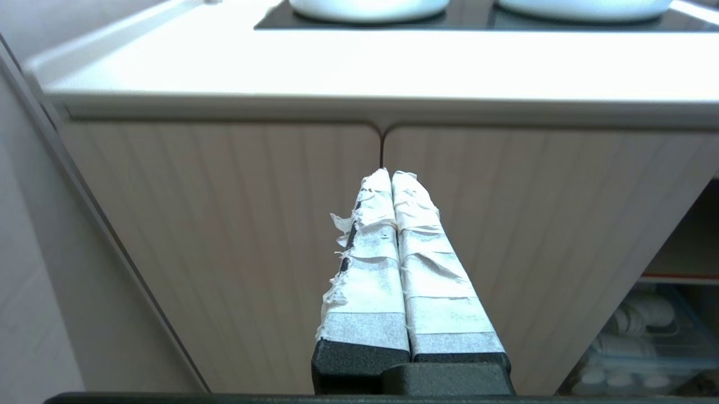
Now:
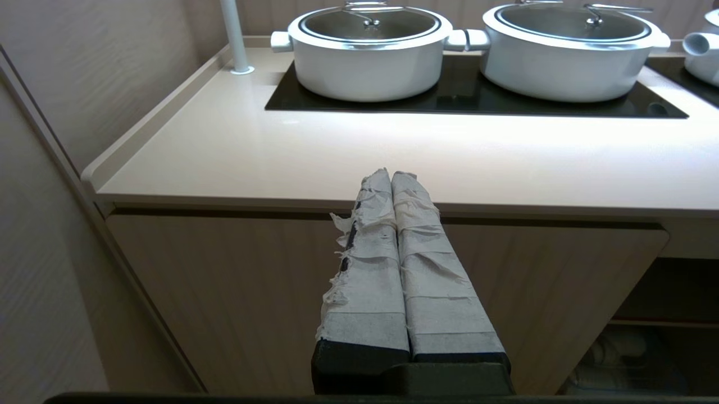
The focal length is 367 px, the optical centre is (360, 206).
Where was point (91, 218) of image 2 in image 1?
[44, 131]
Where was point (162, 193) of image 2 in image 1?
[123, 91]
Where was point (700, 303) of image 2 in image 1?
out of view
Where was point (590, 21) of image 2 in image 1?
out of view
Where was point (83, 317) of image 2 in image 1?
[35, 248]
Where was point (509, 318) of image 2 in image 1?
[532, 261]
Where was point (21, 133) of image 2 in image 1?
out of view
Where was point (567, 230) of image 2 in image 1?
[609, 137]
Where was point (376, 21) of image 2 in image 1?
out of view
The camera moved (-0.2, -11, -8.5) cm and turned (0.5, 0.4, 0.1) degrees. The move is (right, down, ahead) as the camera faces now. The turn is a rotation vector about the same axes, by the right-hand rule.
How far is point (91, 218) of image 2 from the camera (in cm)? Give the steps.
Match in image 1: (44, 131)
Lens distortion: small
With the camera's turn undone = (44, 131) rotated by (-0.5, -0.4, -0.1) degrees = (40, 134)
Disparity in y = 134 - 218 = -84 px
Pixels from centre = 134 - 206 = -72 px
Depth = (focal length * move down - pixels from centre * move ahead) / disparity = (367 * (-11) - (-72) * (-8.5)) / (-84) = (-4037 - 612) / (-84) = -4649 / (-84) = 55.3 cm
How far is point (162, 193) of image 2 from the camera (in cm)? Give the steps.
Match in image 1: (123, 91)
Lens distortion: small
With the camera's turn undone = (123, 91) rotated by (-0.5, -0.4, -0.1) degrees = (120, 94)
Disparity in y = 94 - 193 = -99 px
Pixels from centre = 94 - 206 = -112 px
Depth = (focal length * move down - pixels from centre * move ahead) / disparity = (367 * (-11) - (-112) * (-8.5)) / (-99) = (-4037 - 952) / (-99) = -4989 / (-99) = 50.4 cm
